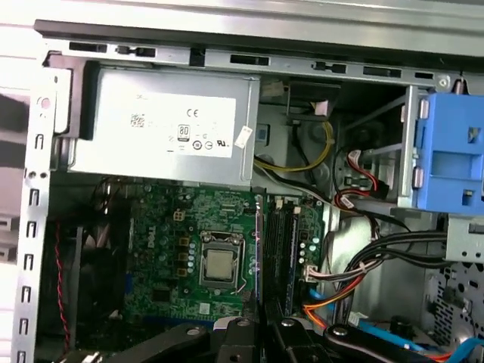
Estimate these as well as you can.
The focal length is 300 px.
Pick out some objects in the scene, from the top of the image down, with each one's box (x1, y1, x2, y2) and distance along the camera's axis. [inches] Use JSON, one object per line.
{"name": "metal computer case", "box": [11, 39, 461, 363], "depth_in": 7.9}
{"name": "blue plastic drive caddy", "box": [414, 94, 484, 216], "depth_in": 7.9}
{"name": "yellow cable", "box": [255, 121, 334, 172], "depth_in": 11.8}
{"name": "green motherboard", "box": [123, 181, 323, 322], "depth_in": 13.8}
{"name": "black cable bundle", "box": [325, 231, 452, 323], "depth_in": 11.7}
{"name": "blue cable", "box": [309, 289, 335, 312], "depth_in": 12.9}
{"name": "blue cable", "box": [358, 321, 425, 352], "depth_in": 12.9}

